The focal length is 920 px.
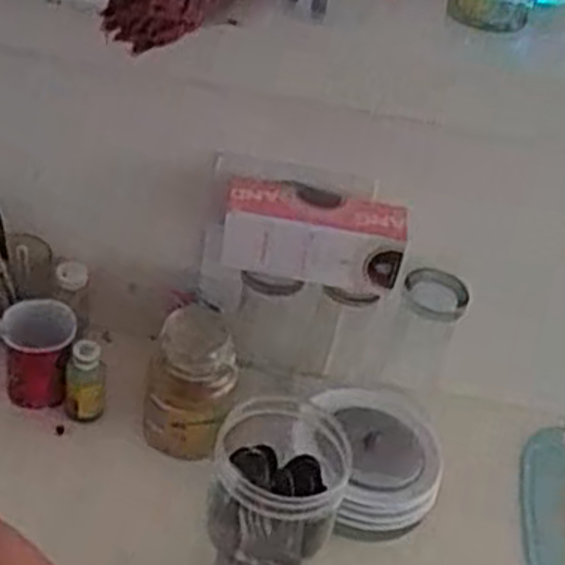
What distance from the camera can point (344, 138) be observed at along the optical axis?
75.2cm

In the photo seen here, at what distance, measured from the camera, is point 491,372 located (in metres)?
0.960

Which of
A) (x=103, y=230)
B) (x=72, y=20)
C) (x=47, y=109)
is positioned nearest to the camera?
(x=72, y=20)

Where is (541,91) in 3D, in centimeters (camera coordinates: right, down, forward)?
(19.6, -14.5, 71.3)

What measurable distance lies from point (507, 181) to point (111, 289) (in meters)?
0.380

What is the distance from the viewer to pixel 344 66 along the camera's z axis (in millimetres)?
711

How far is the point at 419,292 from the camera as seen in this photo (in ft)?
2.635

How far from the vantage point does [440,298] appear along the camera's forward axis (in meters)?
0.800

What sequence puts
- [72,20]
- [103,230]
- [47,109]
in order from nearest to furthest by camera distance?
[72,20] → [47,109] → [103,230]

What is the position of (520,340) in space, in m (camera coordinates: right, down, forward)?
(0.231, 0.055, 0.923)

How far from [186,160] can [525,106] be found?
0.887ft

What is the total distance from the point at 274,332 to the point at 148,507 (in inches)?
7.75

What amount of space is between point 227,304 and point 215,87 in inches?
9.11

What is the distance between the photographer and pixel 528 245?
0.832 m

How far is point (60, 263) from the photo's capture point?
856 mm

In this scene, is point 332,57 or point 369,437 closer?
point 332,57

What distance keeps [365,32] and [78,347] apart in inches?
14.01

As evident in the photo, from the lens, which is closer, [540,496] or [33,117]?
[33,117]

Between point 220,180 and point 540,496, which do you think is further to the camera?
point 540,496

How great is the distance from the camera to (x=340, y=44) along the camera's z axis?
2.307 ft

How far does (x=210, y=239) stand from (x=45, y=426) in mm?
228

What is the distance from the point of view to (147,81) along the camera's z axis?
27.91 inches

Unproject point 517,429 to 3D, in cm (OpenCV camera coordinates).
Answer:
(22.8, 14.3, 92.9)
